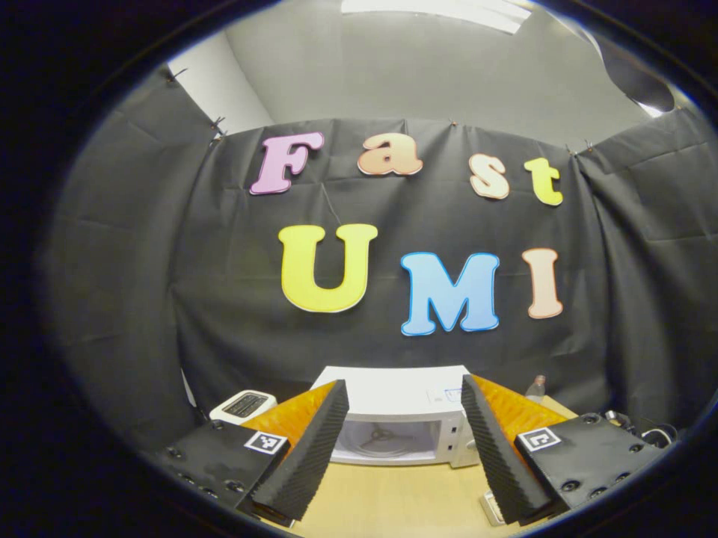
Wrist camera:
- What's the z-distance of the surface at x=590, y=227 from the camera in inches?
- 27.7 inches
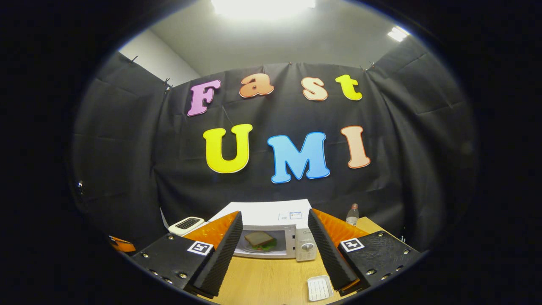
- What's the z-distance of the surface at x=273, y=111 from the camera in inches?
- 31.4 inches
